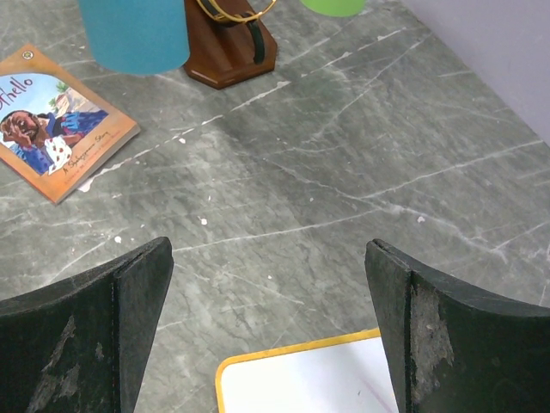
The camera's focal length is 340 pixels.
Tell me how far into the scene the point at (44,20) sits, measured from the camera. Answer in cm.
47.1 centimeters
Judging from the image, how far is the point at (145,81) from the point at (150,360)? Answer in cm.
34.6 centimeters
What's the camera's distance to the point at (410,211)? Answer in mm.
426 millimeters
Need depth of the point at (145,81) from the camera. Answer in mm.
452 millimeters
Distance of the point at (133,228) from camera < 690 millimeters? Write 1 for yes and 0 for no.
1
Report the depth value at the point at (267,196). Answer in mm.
411 millimeters
